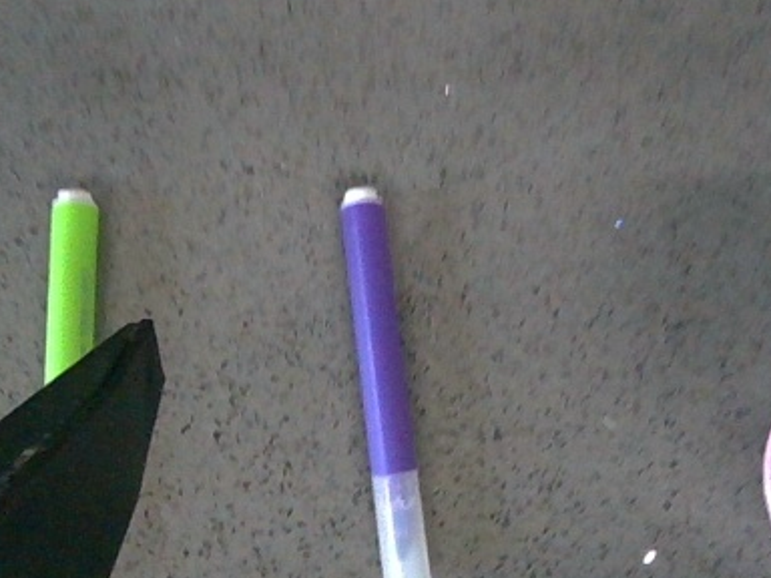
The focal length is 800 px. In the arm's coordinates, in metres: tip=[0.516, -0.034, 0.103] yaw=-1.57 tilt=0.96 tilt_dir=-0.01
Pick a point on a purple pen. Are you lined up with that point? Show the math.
Purple pen: at (388, 424)
Spot straight below the gripper: (409, 478)
Offset right in the picture ≈ -0.008 m
Offset up in the picture ≈ 0.016 m
Picture right, in the arm's axes = (cos(yaw), sin(yaw)) = (cos(-1.57), sin(-1.57)) = (0.001, -1.000)
Picture up, in the arm's axes = (-sin(yaw), cos(yaw)) = (1.000, 0.001)
Move = offset right × picture right + offset up × picture up = -0.008 × (0.001, -1.000) + 0.016 × (1.000, 0.001) = (0.016, 0.008) m
Target = tip + move = (0.516, -0.034) + (0.016, 0.008) = (0.532, -0.026) m
Distance to move = √(0.016² + 0.008²) = 0.018 m
Lined up (within 0.02 m)? 0.018 < 0.02, so yes
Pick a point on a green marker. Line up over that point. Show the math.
Green marker: at (75, 215)
Spot straight below the gripper: (409, 478)
Offset right in the picture ≈ -0.119 m
Offset up in the picture ≈ 0.083 m
Picture right, in the arm's axes = (cos(yaw), sin(yaw)) = (cos(-1.57), sin(-1.57)) = (0.001, -1.000)
Picture up, in the arm's axes = (-sin(yaw), cos(yaw)) = (1.000, 0.001)
Move = offset right × picture right + offset up × picture up = -0.119 × (0.001, -1.000) + 0.083 × (1.000, 0.001) = (0.083, 0.119) m
Target = tip + move = (0.516, -0.034) + (0.083, 0.119) = (0.599, 0.085) m
Distance to move = √(0.083² + 0.119²) = 0.145 m
Lined up before the move (within 0.02 m)? 0.145 ≥ 0.02, so no
